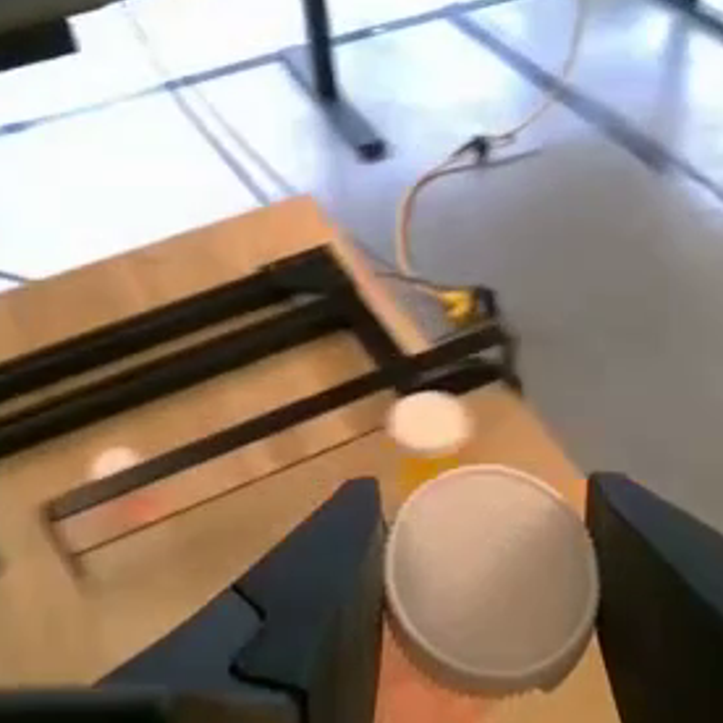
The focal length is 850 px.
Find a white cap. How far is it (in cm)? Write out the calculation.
Location: (491, 569)
Opposite edges: (492, 467), (492, 692)
Apparent size = 692 - 467 = 225 px
True size ≈ 2.6 cm
Depth = focal length × true size / apparent size = 850 × 2.6 / 225 = 9.8 cm
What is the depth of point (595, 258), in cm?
200.8
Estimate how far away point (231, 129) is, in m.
2.507
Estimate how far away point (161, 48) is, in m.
2.897
